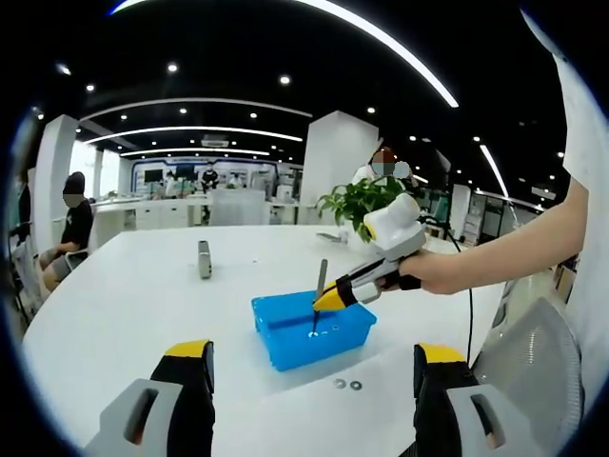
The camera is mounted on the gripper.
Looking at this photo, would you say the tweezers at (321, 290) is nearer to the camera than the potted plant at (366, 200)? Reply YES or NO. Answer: YES
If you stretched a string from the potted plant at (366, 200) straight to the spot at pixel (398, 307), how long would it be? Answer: Around 0.420 metres
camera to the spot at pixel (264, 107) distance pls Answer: Around 3.102 metres
